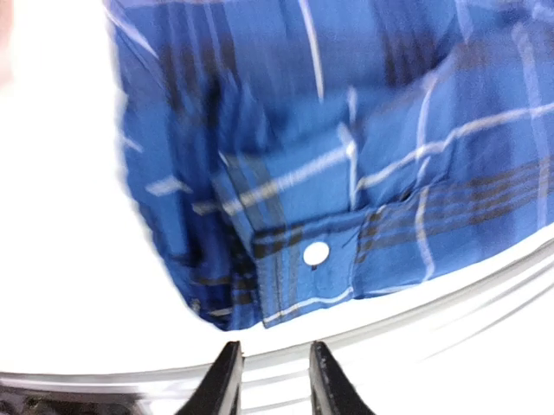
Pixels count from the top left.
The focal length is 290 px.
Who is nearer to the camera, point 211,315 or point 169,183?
point 169,183
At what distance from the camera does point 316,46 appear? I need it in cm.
13.9
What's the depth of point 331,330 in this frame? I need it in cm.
17.9
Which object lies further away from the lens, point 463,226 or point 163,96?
point 463,226
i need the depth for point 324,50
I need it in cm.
14.0
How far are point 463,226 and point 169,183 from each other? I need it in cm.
17.5
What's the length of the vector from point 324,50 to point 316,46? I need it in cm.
0.5
